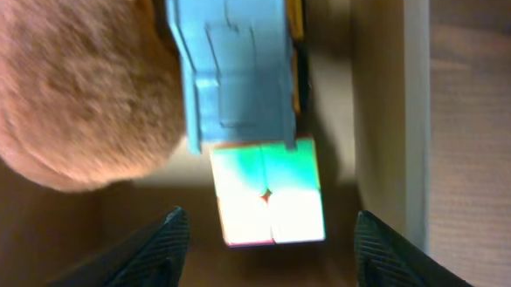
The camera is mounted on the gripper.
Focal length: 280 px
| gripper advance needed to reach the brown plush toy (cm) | 2.6 |
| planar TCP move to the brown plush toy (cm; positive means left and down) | [6.8, -2.9] |
